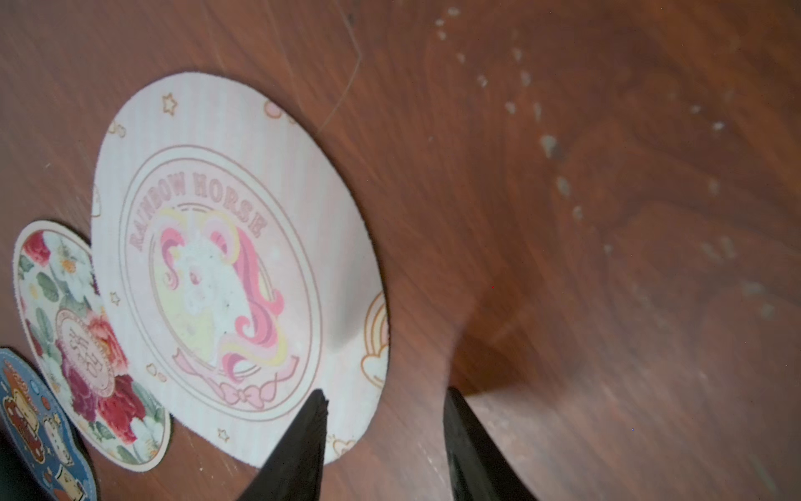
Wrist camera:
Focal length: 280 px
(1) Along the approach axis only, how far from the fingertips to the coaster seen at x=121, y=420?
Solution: ~6.3 cm.
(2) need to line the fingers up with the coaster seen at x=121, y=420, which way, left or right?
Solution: Left.
